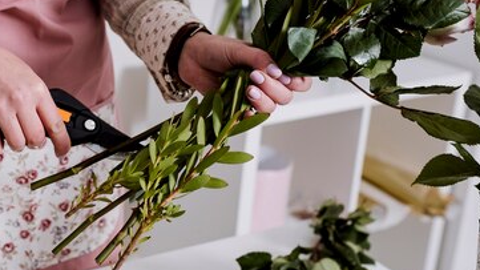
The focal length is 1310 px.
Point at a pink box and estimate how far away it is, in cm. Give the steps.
Position in the image: (271, 190)
Edges: (265, 229), (277, 152)
Span in pixels = sqrt((277 - 265)^2 + (229 - 152)^2) = 78 px
Physical span: about 11.9 cm
Depth = focal length * physical span / span in pixels = 1310 * 11.9 / 78 = 199.9 cm
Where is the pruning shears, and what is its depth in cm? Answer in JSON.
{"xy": [73, 125], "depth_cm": 114.9}
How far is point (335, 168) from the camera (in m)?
2.056
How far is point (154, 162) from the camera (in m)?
1.077
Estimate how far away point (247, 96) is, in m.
1.116
